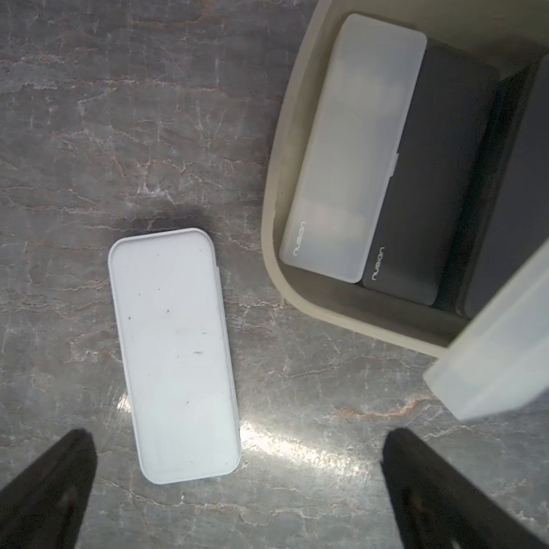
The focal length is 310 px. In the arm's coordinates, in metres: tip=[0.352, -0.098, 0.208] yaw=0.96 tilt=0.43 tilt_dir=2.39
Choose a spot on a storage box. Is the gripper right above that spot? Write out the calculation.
Storage box: at (505, 31)
Where the gripper would land: (220, 325)
Gap right in the image ≈ 0.239 m
Gap up in the image ≈ 0.229 m
Image right, in the arm's axes = (cos(yaw), sin(yaw)) = (cos(0.96), sin(0.96)) = (0.574, 0.819)
Image up, in the arm's axes = (-sin(yaw), cos(yaw)) = (-0.819, 0.574)
Move = gap right × image right + gap up × image up = 0.239 × (0.574, 0.819) + 0.229 × (-0.819, 0.574) = (-0.050, 0.327) m
Target = tip + move = (0.352, -0.098) + (-0.050, 0.327) = (0.302, 0.229) m
Length of the move = √((-0.050)² + 0.327²) = 0.331 m
Lined up (within 0.02 m)? 0.331 ≥ 0.02, so no
